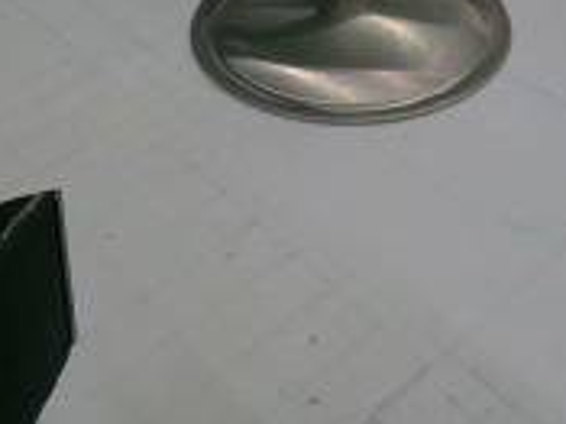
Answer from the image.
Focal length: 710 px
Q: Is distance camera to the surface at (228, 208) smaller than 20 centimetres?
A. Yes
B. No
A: B. No
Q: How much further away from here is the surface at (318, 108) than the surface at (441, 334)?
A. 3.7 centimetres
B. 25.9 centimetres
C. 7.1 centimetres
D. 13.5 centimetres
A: C. 7.1 centimetres
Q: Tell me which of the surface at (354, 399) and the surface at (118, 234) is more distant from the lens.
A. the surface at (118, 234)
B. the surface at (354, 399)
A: A. the surface at (118, 234)
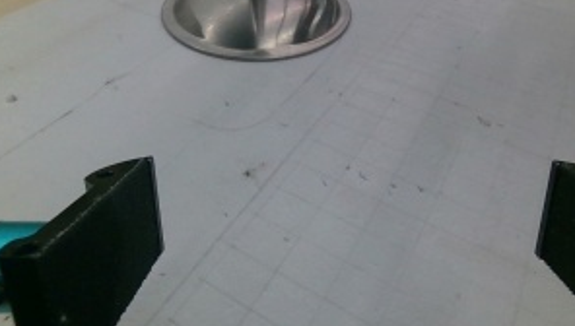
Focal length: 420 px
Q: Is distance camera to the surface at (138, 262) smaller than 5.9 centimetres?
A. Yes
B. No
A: B. No
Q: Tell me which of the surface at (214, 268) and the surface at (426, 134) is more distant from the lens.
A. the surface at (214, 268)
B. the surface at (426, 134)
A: B. the surface at (426, 134)
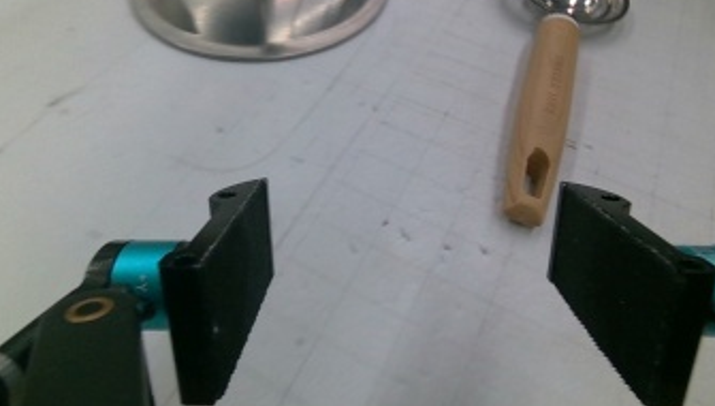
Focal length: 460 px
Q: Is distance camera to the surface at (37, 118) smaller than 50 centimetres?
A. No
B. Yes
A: B. Yes
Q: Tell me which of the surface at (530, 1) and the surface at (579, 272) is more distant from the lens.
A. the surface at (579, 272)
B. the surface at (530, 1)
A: B. the surface at (530, 1)
